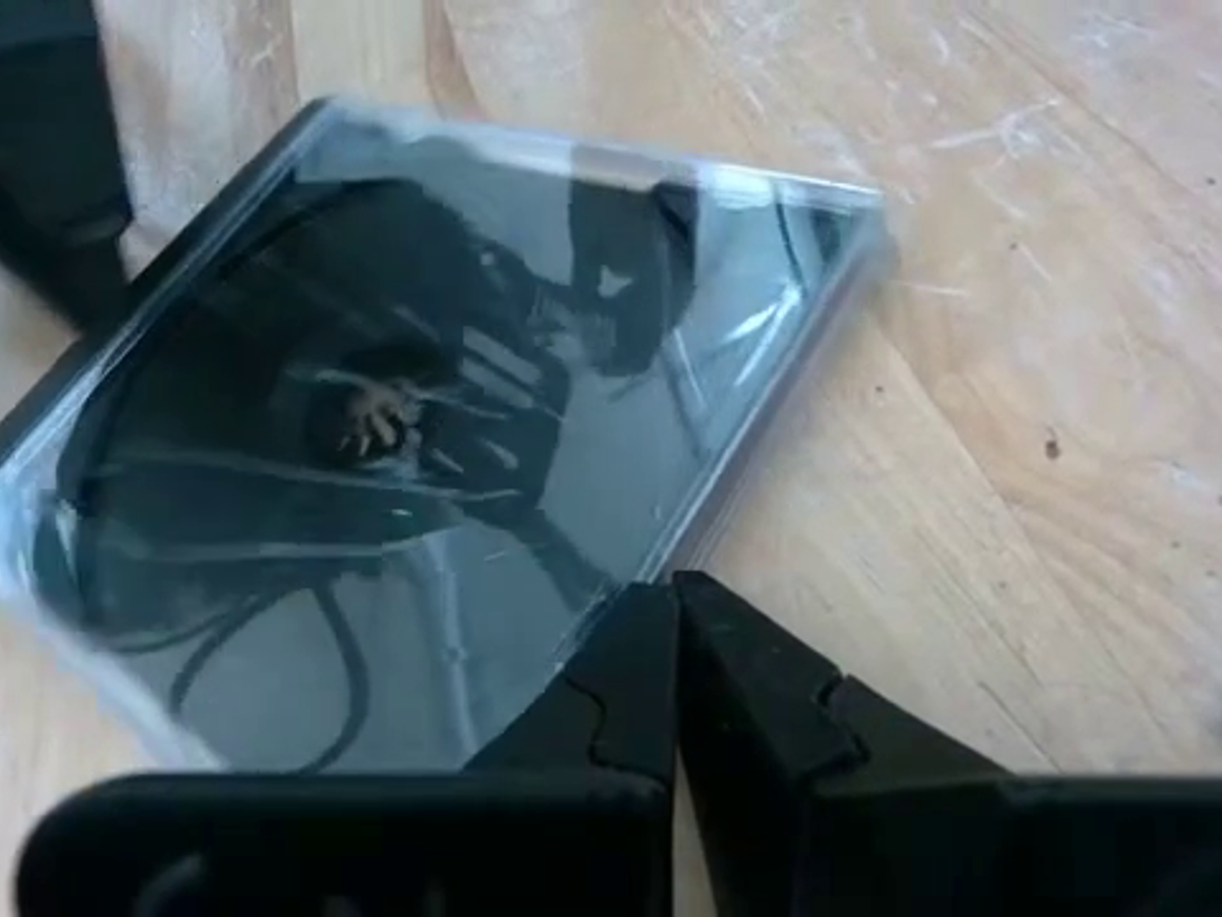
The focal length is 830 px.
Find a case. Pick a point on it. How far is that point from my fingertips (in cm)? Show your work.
Where the fingertips would meet: pixel (674, 604), depth ~ 10.9 cm
Case: pixel (322, 495), depth ~ 12.6 cm
Ahead = object depth - fingertip depth = 12.6 - 10.9 = 1.7 cm
Right of the fingertips ~ -5.2 cm
Down from the fingertips ~ -1.4 cm
Distance = sqrt(ahead**2 + right**2 + down**2) = sqrt(1.7**2 + (-5.2)**2 + (-1.4)**2) = 5.6 cm
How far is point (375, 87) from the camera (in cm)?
18.1
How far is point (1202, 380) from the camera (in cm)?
9.1
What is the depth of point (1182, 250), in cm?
9.9
